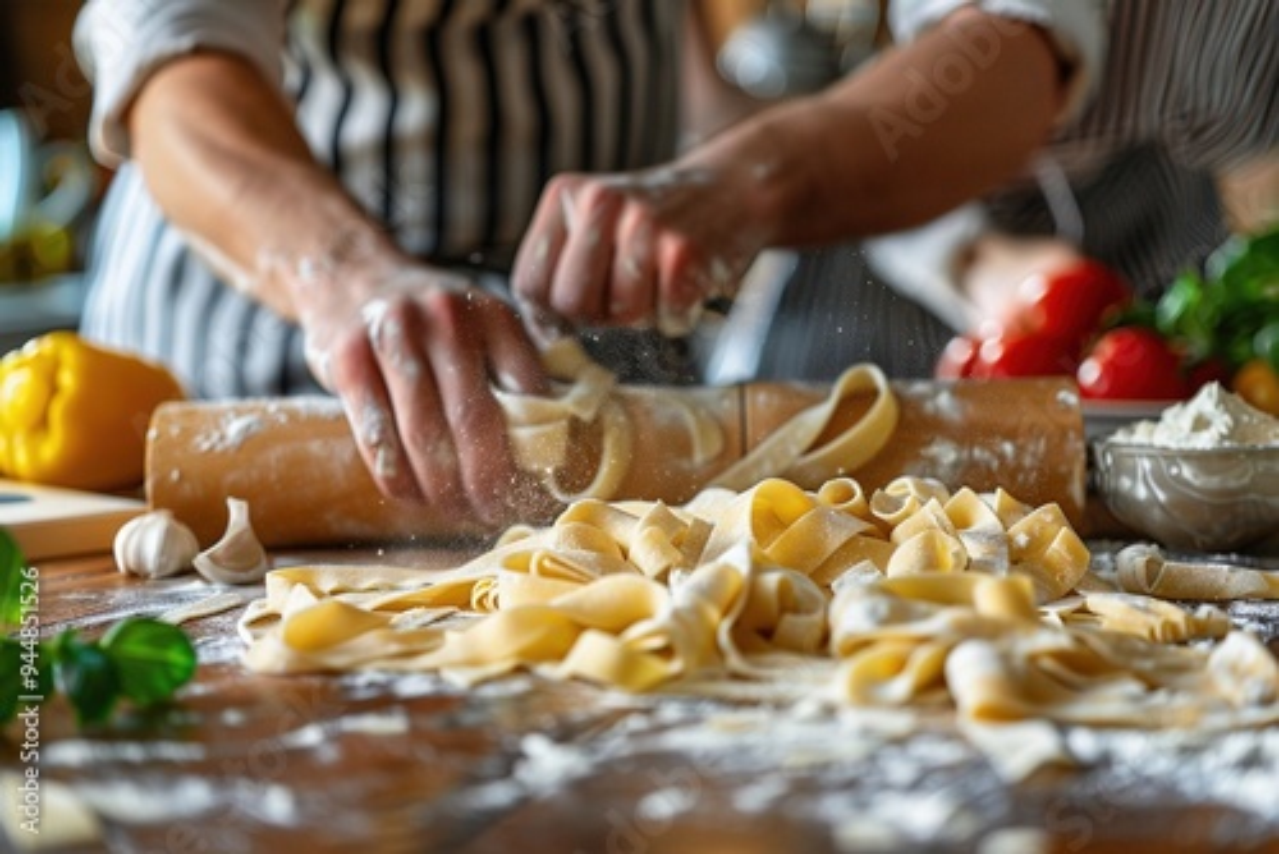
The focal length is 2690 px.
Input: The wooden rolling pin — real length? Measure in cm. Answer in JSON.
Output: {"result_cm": 39.0}
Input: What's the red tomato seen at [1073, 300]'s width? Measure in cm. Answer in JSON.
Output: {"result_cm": 6.0}
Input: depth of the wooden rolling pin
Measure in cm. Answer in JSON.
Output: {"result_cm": 109.9}
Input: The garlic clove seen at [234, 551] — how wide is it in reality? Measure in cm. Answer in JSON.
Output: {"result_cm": 2.4}
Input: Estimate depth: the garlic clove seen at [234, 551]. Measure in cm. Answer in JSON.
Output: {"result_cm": 106.2}
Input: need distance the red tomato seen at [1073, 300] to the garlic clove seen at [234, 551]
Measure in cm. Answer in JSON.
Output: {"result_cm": 61.4}
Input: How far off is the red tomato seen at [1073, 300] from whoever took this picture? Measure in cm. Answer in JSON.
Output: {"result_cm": 151.0}
